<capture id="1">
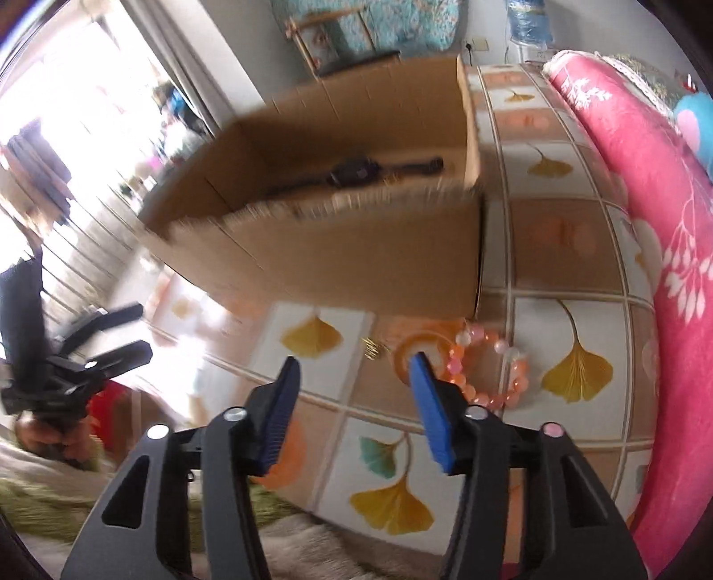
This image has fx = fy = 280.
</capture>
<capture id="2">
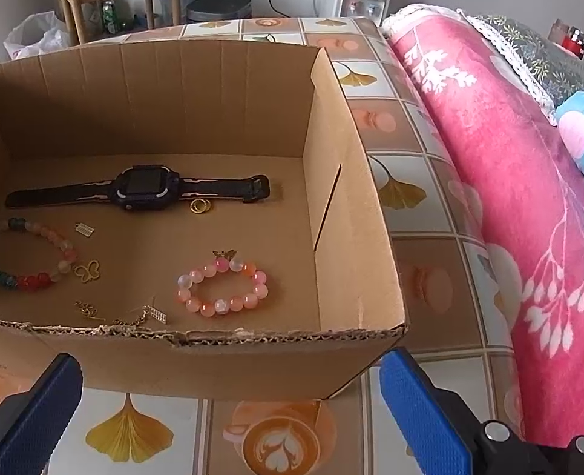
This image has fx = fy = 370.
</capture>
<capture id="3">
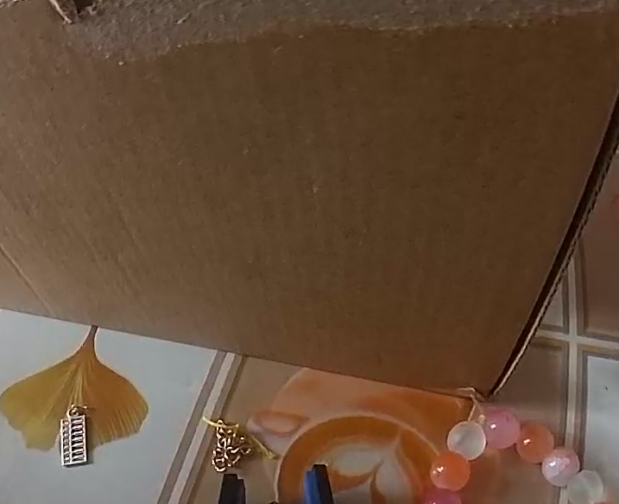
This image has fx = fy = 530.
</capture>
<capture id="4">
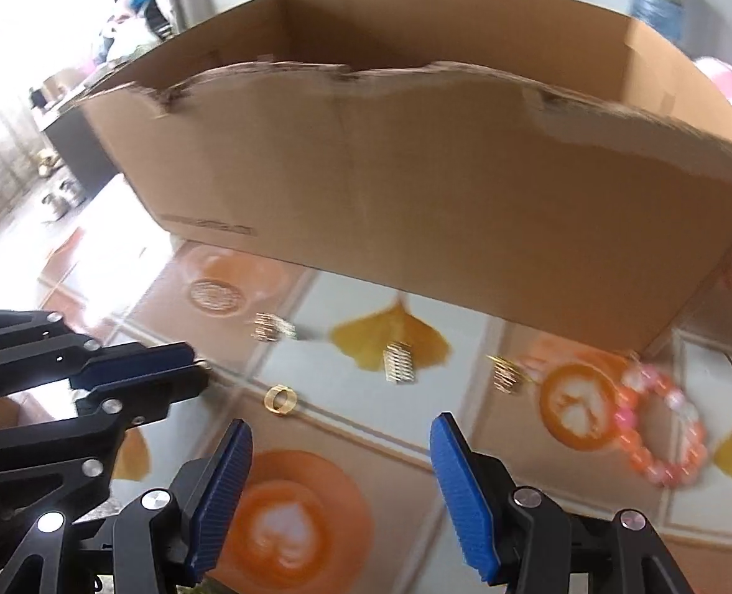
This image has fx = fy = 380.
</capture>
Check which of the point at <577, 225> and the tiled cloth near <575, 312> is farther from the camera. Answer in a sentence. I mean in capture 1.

The point at <577, 225>, it's more distant.

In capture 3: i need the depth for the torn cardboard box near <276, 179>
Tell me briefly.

Approximately 92 millimeters.

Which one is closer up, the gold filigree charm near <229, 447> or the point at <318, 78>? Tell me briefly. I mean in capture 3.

The point at <318, 78>, I think.

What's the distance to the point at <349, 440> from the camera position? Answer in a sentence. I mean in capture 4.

Its depth is about 143 millimeters.

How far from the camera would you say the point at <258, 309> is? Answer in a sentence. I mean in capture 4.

I'd say 186 millimeters.

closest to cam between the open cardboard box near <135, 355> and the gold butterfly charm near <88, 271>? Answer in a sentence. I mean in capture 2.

The open cardboard box sits closer.

